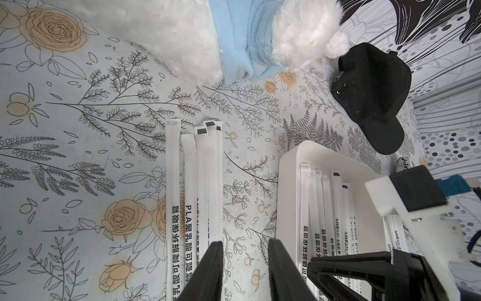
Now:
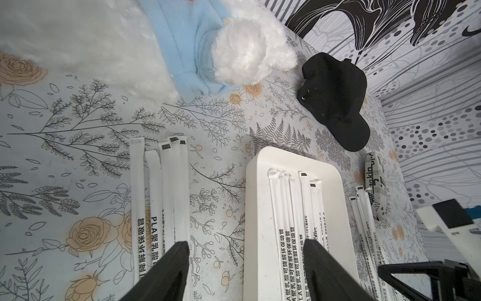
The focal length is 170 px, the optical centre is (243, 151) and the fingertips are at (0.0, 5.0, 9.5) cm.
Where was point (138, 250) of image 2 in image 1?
[172, 239]
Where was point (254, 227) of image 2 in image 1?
[288, 226]
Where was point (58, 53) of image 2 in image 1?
[115, 8]
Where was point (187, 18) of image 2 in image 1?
out of view
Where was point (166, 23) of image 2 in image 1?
out of view
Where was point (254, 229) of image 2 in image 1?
[288, 228]
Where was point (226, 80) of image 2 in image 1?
[283, 59]
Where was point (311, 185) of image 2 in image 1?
[343, 186]
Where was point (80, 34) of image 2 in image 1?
out of view
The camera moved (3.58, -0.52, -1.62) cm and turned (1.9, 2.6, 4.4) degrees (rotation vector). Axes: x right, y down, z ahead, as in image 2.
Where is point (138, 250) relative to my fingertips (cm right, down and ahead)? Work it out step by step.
Same point in image 1: (172, 239)
Lens distortion: small
Corrected for the turn = (172, 239) rotated by (-1.9, -2.6, -4.4) degrees = (169, 254)
Parallax in x = 169 − 138 = 31 px
Pixels from centre = 169 − 243 = -74 px
Depth = (focal length × move right − pixels from centre × move ahead) ÷ parallax = (170 × 3.58 − (-74) × (-1.62)) ÷ 31 = (608.6 − 119.88) ÷ 31 = 488.72 ÷ 31 = 15.8 cm
Right of the camera ≈ -9.8 cm
Down from the camera ≈ 8.6 cm
Offset = (right, down, depth) − fingertips = (-9.8, 8.6, 15.8) − (0.0, 5.0, 9.5) = (-9.8, 3.6, 6.3) cm
Between the fingers? no
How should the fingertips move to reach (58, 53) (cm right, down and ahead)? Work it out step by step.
Same point in image 1: (115, 8)
Lens distortion: small
Corrected for the turn = (115, 8) rotated by (-1.9, -2.6, -4.4) degrees = (95, 23)
Parallax in x = 95 − 58 = 37 px
Pixels from centre = 95 − 243 = -148 px
Depth = (focal length × move right − pixels from centre × move ahead) ÷ parallax = (170 × 3.58 − (-148) × (-1.62)) ÷ 37 = (608.6 − 239.76) ÷ 37 = 368.84 ÷ 37 = 10.0 cm
Right of the camera ≈ -10.9 cm
Down from the camera ≈ -5.4 cm
Offset = (right, down, depth) − fingertips = (-10.9, -5.4, 10.0) − (0.0, 5.0, 9.5) = (-10.9, -10.4, 0.5) cm
Between the fingers? no
